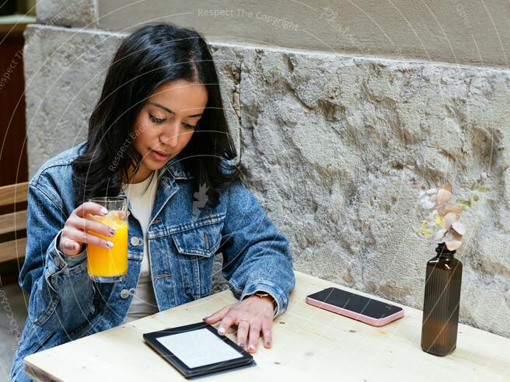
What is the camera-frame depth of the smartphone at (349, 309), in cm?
144.6
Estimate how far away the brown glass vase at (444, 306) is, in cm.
123.3
